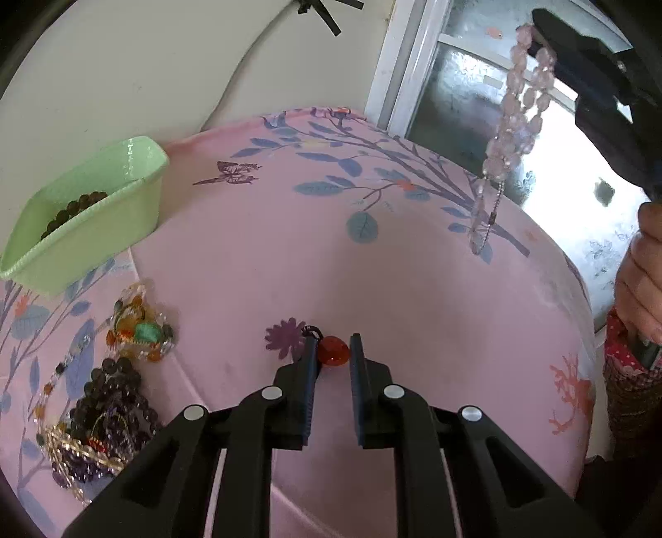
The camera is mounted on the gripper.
Operator: In three-dimensional space, how far apart are pixel (286,118) and pixel (183,302)? Roughly is fine.
Robot: 37cm.
Operator: Checking: how far is pixel (183,302) from my camera right now? Roughly is fine.
Robot: 14cm.
Operator: Who is nearer to the camera, pixel (208,90) or pixel (277,402)?
Robot: Pixel (277,402).
Operator: Pixel (260,101) or pixel (286,118): which one is farther away from the camera?
Robot: Pixel (286,118).
Operator: What is the distance between pixel (277,402) and pixel (214,217), measured point to point? Roughly is fine.
Robot: 17cm.
